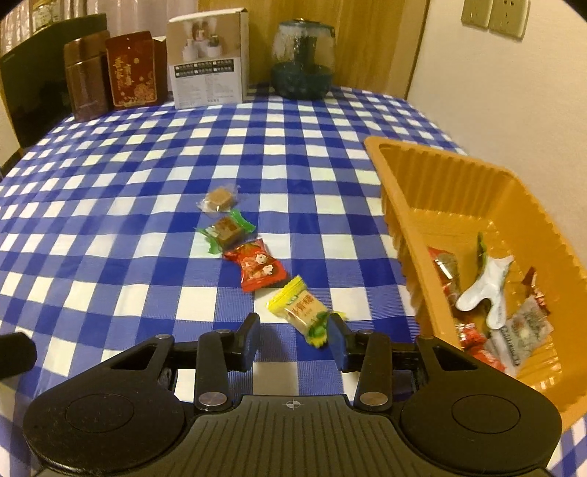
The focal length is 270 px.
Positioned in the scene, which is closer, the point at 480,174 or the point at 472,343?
the point at 472,343

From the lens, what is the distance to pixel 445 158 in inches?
9.52

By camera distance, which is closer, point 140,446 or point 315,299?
point 140,446

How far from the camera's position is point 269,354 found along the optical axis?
0.166 metres

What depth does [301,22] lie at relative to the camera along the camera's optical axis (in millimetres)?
364

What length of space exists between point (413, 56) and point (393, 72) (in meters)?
0.074

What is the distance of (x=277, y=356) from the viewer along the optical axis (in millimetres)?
165

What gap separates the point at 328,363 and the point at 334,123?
0.380 m

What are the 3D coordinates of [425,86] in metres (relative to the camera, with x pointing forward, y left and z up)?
(0.502, -0.311, 0.393)

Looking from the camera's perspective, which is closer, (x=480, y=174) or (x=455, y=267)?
(x=455, y=267)

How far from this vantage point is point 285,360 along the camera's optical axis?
16.4 cm

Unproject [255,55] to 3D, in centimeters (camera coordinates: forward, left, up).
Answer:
(48.7, 8.2, 43.7)

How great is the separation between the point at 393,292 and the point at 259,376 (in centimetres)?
11.9

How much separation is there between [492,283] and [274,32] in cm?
60.4

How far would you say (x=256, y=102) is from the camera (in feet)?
1.496

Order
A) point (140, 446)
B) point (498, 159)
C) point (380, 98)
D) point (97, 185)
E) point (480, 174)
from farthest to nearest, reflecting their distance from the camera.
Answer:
point (380, 98), point (498, 159), point (97, 185), point (480, 174), point (140, 446)

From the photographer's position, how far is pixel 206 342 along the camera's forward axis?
8.4cm

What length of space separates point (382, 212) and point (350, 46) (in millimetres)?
484

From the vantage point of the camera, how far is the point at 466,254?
0.784 feet

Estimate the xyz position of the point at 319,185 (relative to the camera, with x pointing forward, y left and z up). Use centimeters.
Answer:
(29.0, -2.9, 7.4)

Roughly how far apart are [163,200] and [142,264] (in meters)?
0.085

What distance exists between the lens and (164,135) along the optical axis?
36.3cm

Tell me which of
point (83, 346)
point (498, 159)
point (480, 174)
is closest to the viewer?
point (83, 346)
